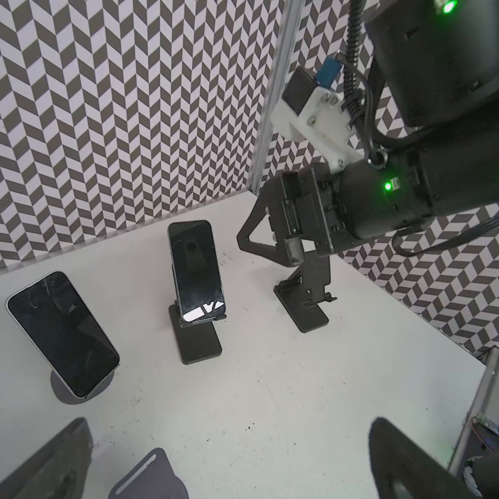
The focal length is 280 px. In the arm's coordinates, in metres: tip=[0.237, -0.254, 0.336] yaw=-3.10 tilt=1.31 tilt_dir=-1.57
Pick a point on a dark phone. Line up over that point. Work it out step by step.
Dark phone: at (195, 262)
Going straight down, the gripper lands: below the image
Gap right in the image ≈ -0.005 m
Gap up in the image ≈ 0.294 m
Image right, in the arm's axes = (cos(yaw), sin(yaw)) = (cos(-3.10), sin(-3.10)) = (-0.999, -0.042)
Image up, in the arm's axes = (-sin(yaw), cos(yaw)) = (0.042, -0.999)
Move = gap right · image right + gap up · image up = -0.005 · (-0.999, -0.042) + 0.294 · (0.042, -0.999) = (0.017, -0.293) m
Goal = tip + move = (0.237, -0.254) + (0.017, -0.293) = (0.254, -0.547) m
Length of the move = √(0.017² + (-0.293)²) = 0.293 m
Lined up to begin with (within 0.02 m)? 0.293 ≥ 0.02, so no
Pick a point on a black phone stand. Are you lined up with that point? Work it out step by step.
Black phone stand: at (198, 344)
Going straight down, the gripper lands: below the image
Gap right in the image ≈ 0.015 m
Gap up in the image ≈ 0.236 m
Image right, in the arm's axes = (cos(yaw), sin(yaw)) = (cos(-3.10), sin(-3.10)) = (-0.999, -0.042)
Image up, in the arm's axes = (-sin(yaw), cos(yaw)) = (0.042, -0.999)
Move = gap right · image right + gap up · image up = 0.015 · (-0.999, -0.042) + 0.236 · (0.042, -0.999) = (-0.005, -0.236) m
Goal = tip + move = (0.237, -0.254) + (-0.005, -0.236) = (0.232, -0.490) m
Length of the move = √((-0.005)² + (-0.236)²) = 0.236 m
Lined up (within 0.02 m)? 0.236 ≥ 0.02, so no
